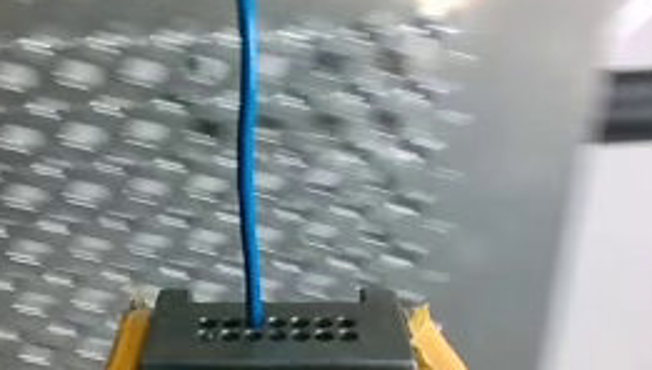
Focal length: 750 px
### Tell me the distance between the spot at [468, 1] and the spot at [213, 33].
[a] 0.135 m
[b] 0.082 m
[b] 0.082 m

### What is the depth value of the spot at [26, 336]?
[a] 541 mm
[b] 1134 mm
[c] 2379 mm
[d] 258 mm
[d] 258 mm

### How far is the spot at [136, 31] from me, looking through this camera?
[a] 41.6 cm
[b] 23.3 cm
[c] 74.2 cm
[b] 23.3 cm

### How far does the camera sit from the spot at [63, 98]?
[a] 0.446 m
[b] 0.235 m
[b] 0.235 m

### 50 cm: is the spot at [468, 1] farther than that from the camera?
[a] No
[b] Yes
[a] No

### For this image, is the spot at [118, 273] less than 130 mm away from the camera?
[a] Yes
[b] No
[b] No

